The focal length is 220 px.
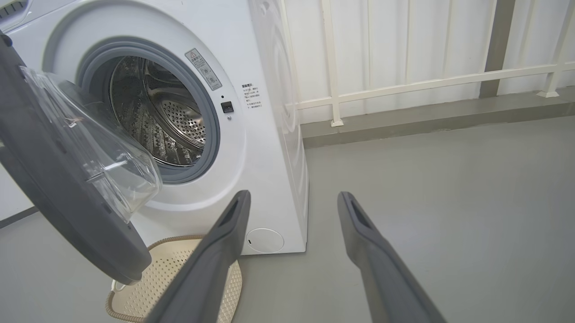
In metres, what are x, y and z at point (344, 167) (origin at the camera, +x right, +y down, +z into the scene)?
(0.259, 0.032, 1.004)

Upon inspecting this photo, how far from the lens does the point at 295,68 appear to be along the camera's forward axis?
1.128 m

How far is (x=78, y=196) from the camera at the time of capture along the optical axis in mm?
217

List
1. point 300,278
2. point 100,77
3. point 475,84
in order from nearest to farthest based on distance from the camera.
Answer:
point 100,77, point 300,278, point 475,84

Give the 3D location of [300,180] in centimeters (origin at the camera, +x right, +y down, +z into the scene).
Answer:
(4.1, 6.0, 67.5)

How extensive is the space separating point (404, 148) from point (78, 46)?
1180 millimetres

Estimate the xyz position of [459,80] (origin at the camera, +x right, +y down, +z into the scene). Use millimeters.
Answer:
(882, -409, 1106)

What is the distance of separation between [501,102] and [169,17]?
1.559 m

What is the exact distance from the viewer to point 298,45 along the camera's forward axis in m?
1.083

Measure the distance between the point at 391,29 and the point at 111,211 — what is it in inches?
49.66

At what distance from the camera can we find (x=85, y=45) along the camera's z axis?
401 mm

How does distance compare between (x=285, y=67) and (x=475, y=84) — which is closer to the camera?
(x=285, y=67)

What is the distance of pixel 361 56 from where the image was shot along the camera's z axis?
110.3 cm

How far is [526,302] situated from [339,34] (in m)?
1.132

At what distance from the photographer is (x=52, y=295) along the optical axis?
0.664 metres

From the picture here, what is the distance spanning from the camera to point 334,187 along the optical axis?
87.3cm

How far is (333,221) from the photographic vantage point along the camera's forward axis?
713mm

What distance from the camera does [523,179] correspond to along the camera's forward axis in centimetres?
69.5

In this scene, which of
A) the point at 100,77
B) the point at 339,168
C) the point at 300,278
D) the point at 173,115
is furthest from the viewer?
the point at 339,168

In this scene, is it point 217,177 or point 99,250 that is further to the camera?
point 217,177

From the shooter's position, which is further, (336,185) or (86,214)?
(336,185)

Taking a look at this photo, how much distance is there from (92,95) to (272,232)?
0.513 metres

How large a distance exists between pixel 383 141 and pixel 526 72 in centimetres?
80.6
